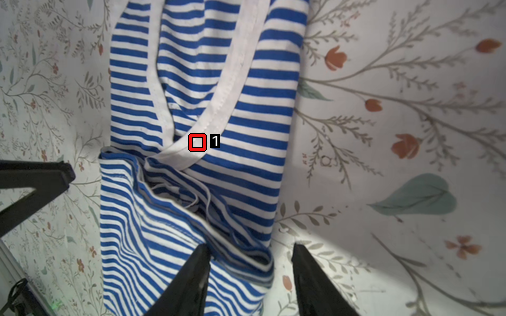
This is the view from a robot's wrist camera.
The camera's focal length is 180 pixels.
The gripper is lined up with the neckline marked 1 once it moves 3.6 cm to the left and 3.9 cm up.
